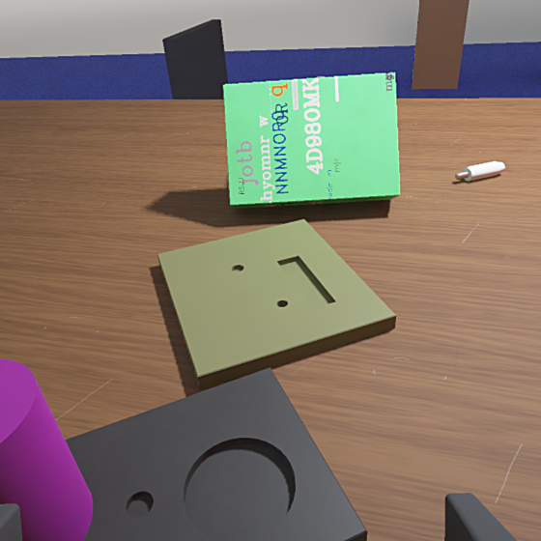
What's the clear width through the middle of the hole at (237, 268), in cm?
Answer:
0.8 cm
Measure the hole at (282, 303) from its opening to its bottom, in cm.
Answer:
0.4 cm
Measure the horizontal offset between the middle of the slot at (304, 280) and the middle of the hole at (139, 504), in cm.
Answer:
15.7 cm
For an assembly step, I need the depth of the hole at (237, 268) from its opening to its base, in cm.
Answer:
0.3 cm
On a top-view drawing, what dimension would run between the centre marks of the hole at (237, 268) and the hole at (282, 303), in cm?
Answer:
4.8 cm
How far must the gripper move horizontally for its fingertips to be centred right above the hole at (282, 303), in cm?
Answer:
16.3 cm
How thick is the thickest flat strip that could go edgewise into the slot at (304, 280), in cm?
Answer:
1.5 cm
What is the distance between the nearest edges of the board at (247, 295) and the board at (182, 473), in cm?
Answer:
1.1 cm
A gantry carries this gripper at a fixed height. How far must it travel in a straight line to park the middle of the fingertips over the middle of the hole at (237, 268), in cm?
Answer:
20.3 cm
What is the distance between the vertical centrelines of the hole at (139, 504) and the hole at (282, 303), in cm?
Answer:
13.1 cm
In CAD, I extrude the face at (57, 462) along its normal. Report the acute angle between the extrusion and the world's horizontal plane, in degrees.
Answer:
0 deg
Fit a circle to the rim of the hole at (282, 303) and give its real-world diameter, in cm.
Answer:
0.7 cm
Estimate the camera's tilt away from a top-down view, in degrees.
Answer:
56 deg
